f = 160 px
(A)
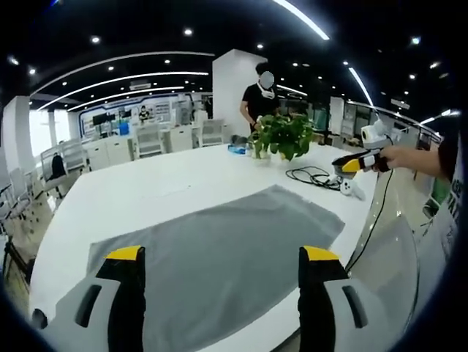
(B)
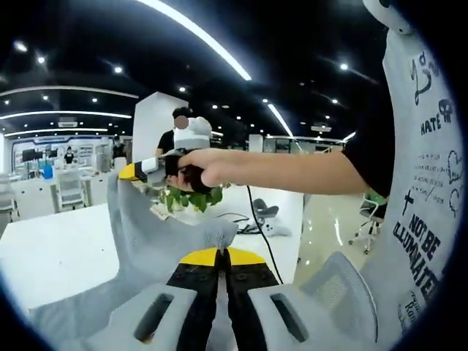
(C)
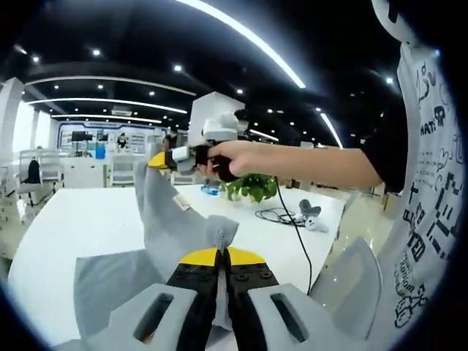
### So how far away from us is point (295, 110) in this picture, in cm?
around 428.3 cm

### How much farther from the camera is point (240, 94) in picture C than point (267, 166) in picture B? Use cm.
366.0 cm

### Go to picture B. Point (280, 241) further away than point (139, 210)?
yes

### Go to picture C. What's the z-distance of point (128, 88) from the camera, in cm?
around 332.9 cm

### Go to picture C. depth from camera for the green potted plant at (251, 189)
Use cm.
around 90.7 cm

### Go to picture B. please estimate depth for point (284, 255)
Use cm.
around 49.3 cm

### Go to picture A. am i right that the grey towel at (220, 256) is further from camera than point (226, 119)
no

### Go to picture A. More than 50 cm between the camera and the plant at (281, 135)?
yes

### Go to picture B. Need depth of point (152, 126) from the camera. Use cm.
around 306.2 cm

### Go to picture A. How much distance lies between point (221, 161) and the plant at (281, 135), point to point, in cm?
around 38.0 cm

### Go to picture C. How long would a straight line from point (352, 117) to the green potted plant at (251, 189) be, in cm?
around 520.9 cm

